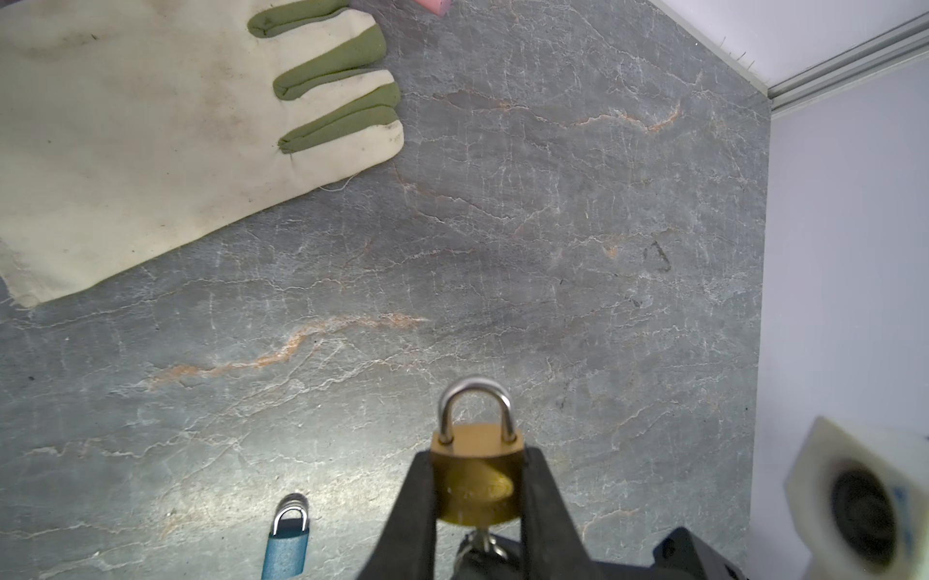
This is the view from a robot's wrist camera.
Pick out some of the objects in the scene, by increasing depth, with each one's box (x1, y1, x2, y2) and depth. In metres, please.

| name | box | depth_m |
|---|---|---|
| beige and green glove | [0, 0, 404, 306] | 0.192 |
| blue padlock | [261, 493, 310, 580] | 0.216 |

